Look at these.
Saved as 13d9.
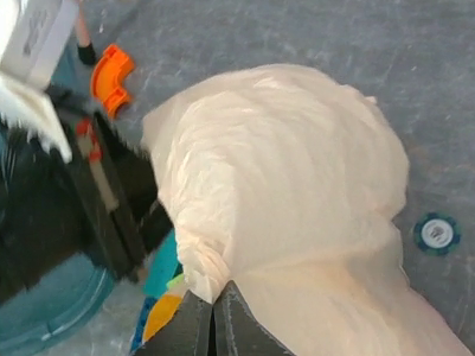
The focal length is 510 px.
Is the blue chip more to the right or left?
Right.

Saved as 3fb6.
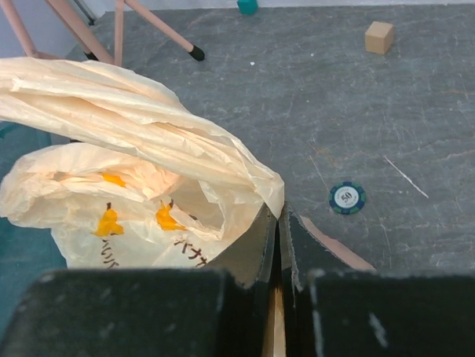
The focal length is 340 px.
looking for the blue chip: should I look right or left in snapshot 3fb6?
Right.

